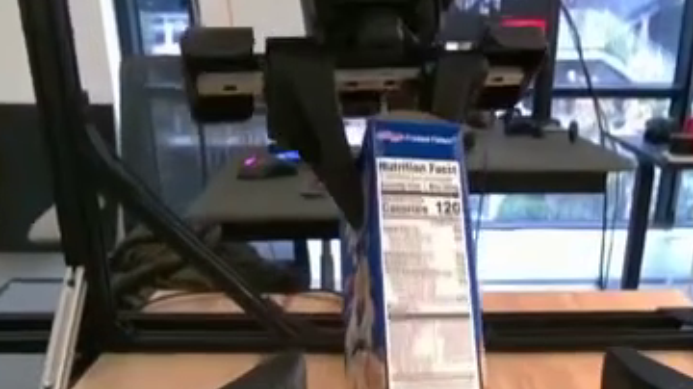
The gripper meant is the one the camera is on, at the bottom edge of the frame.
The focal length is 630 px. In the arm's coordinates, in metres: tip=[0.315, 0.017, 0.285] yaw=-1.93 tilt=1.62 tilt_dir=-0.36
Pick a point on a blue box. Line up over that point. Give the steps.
Blue box: at (414, 343)
Where the gripper would land: below the picture
Error right in the picture ≈ -0.005 m
Error up in the picture ≈ 0.122 m
Picture right, in the arm's axes = (cos(yaw), sin(yaw)) = (cos(-1.93), sin(-1.93)) = (-0.352, -0.936)
Picture up, in the arm's axes = (-sin(yaw), cos(yaw)) = (0.936, -0.352)
Move = error right · picture right + error up · picture up = -0.005 · (-0.352, -0.936) + 0.122 · (0.936, -0.352) = (0.116, -0.038) m
New position = tip + move = (0.315, 0.017) + (0.116, -0.038) = (0.431, -0.021) m
Length of the move = √(0.116² + (-0.038)²) = 0.122 m
Lined up already (within 0.02 m)? 0.122 ≥ 0.02, so no
